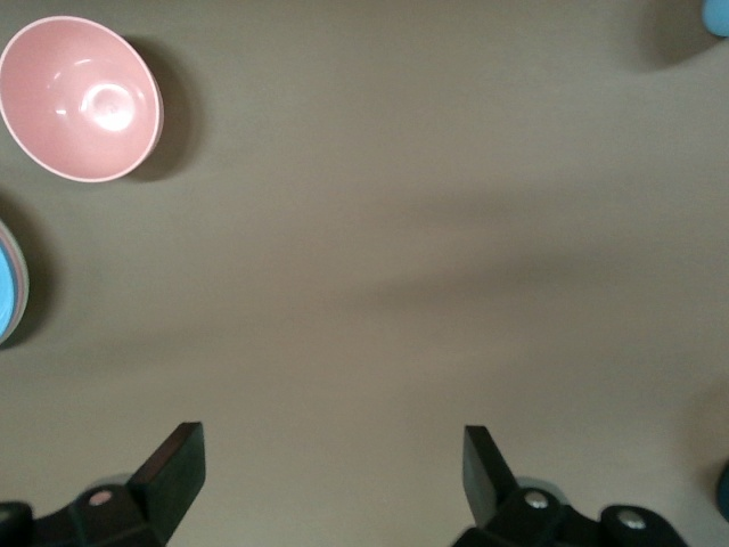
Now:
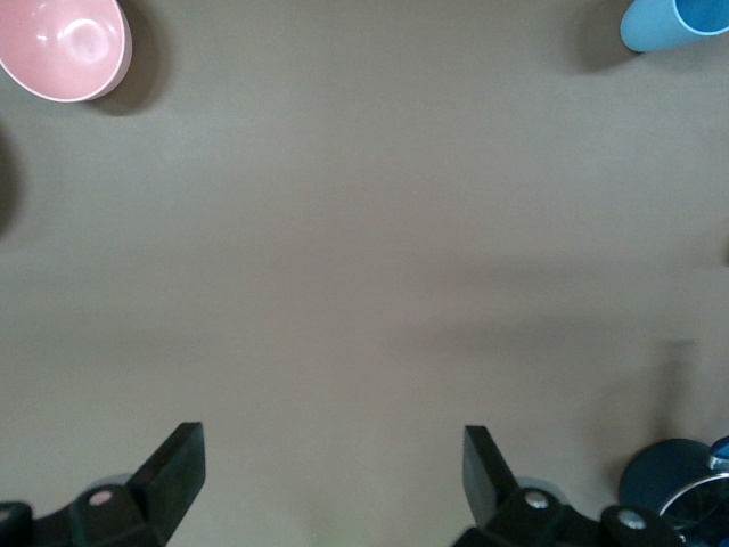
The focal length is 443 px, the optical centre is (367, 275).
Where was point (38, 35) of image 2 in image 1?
[56, 109]
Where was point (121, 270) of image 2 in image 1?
[177, 344]
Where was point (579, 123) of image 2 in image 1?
[658, 124]
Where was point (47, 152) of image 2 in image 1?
[80, 230]
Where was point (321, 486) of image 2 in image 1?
[411, 528]
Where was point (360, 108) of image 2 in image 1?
[420, 139]
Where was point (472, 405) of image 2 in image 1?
[560, 429]
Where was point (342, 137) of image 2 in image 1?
[403, 173]
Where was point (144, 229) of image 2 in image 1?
[196, 298]
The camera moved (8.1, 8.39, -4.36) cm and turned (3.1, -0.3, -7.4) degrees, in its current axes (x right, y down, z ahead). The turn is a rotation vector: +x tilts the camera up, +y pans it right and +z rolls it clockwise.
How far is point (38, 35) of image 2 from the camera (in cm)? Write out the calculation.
Same point in image 1: (56, 109)
Lens distortion: small
Corrected for the turn = (56, 109) rotated by (-3.1, 0.3, 7.4) degrees = (88, 99)
Shift in y = 99 - 35 = 64 px
Pixels from centre = 99 - 275 = -176 px
Depth = (focal length × move down - pixels from centre × move ahead) / shift = (443 × 8.39 - (-176) × (-4.36)) / 64 = (3716.77 - 767.36) / 64 = 2949.41 / 64 = 46.1 cm
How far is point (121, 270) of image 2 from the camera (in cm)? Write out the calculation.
Same point in image 1: (177, 344)
Lens distortion: small
Corrected for the turn = (177, 344) rotated by (-3.1, 0.3, 7.4) degrees = (169, 343)
Shift in y = 343 - 270 = 73 px
Pixels from centre = 343 - 275 = 68 px
Depth = (focal length × move down - pixels from centre × move ahead) / shift = (443 × 8.39 - 68 × (-4.36)) / 73 = (3716.77 - (-296.48)) / 73 = 4013.25 / 73 = 55.0 cm
